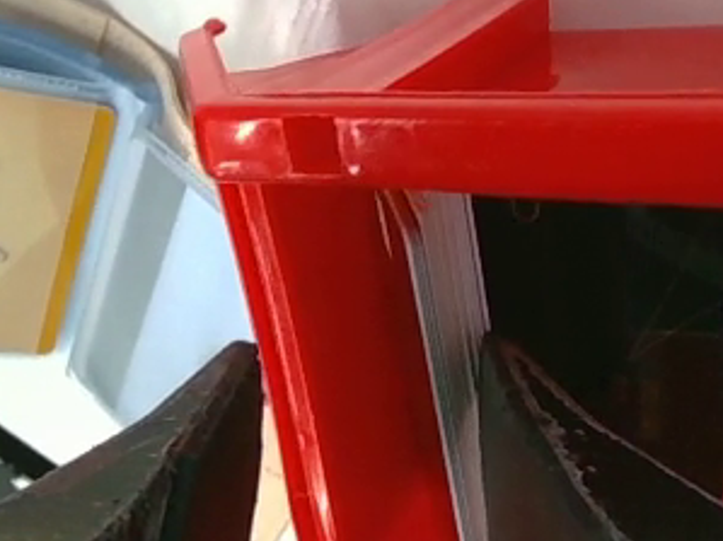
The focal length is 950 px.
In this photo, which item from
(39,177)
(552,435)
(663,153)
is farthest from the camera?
(39,177)

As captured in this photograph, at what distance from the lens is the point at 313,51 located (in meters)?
0.193

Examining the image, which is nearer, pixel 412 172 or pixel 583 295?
pixel 412 172

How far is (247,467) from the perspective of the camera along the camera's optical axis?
0.408 ft

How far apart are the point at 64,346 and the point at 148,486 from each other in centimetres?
18.6

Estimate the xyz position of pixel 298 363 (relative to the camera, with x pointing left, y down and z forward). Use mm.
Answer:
(8, 12, 122)

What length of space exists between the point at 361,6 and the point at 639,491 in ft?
0.399

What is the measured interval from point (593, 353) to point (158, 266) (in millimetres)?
114

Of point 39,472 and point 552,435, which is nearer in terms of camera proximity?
point 552,435

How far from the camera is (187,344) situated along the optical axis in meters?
0.237

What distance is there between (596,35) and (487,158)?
81 mm

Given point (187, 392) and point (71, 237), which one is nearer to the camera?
point (187, 392)

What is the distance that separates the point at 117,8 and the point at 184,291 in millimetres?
67

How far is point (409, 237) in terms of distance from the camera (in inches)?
4.87

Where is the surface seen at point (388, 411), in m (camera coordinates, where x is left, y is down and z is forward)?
(-0.004, 0.020, 0.136)

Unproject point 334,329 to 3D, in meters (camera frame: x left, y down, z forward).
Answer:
(0.003, 0.008, 0.124)

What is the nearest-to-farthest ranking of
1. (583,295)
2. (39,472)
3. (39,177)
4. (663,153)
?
1. (663,153)
2. (583,295)
3. (39,177)
4. (39,472)

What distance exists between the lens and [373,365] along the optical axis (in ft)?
0.433

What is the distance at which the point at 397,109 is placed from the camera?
0.091 m

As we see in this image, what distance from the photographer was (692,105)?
0.077 m

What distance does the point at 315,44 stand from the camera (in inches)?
7.57

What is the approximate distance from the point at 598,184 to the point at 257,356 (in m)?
0.067

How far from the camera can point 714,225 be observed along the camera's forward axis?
0.472 feet
